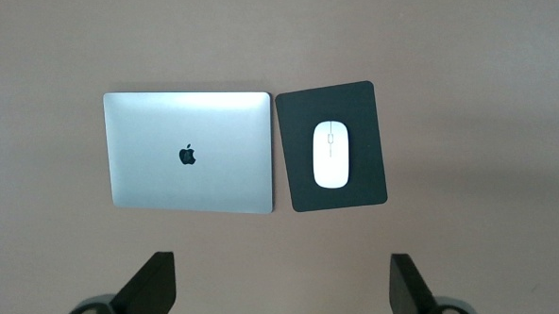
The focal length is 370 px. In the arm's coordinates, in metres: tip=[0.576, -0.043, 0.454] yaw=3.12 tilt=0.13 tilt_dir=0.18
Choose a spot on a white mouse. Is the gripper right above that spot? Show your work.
White mouse: pixel (330, 137)
Spot straight below the gripper: (333, 141)
Offset right in the picture ≈ -0.003 m
Offset up in the picture ≈ 0.008 m
Picture right, in the arm's axes = (cos(yaw), sin(yaw)) = (cos(3.12), sin(3.12)) = (-1.000, 0.022)
Picture up, in the arm's axes = (-sin(yaw), cos(yaw)) = (-0.022, -1.000)
Move = offset right × picture right + offset up × picture up = -0.003 × (-1.000, 0.022) + 0.008 × (-0.022, -1.000) = (0.003, -0.008) m
New position = tip + move = (0.576, -0.043) + (0.003, -0.008) = (0.579, -0.051) m
Distance to move = √(0.003² + (-0.008)²) = 0.009 m
Lined up (within 0.02 m)? 0.009 < 0.02, so yes
